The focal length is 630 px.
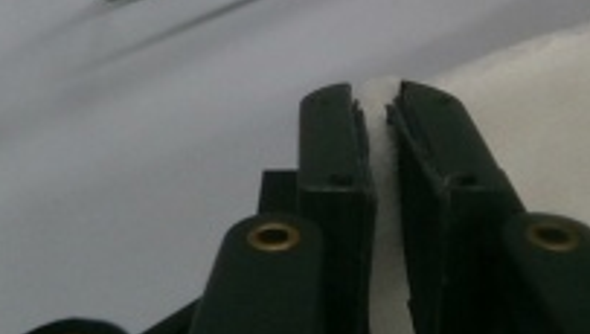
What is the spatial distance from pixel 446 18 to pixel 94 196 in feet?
0.461

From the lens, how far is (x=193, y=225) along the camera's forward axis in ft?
0.583

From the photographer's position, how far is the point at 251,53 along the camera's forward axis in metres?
0.212

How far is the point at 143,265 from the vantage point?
0.170m

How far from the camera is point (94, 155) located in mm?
185

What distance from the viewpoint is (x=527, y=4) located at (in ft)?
0.798

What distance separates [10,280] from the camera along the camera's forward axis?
16.4 cm

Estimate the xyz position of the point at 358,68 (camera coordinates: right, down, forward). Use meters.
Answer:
(0.022, -0.034, 0.215)

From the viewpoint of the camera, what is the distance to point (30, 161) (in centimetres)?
18.1

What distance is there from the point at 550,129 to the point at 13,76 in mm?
157

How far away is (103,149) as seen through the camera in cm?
18.6

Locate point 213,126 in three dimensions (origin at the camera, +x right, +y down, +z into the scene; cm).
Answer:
(-2.5, -1.3, 19.5)

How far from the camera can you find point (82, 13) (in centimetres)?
21.2

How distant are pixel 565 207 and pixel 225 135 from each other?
0.343 feet

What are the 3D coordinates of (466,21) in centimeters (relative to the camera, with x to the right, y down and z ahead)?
(6.5, -5.5, 23.3)
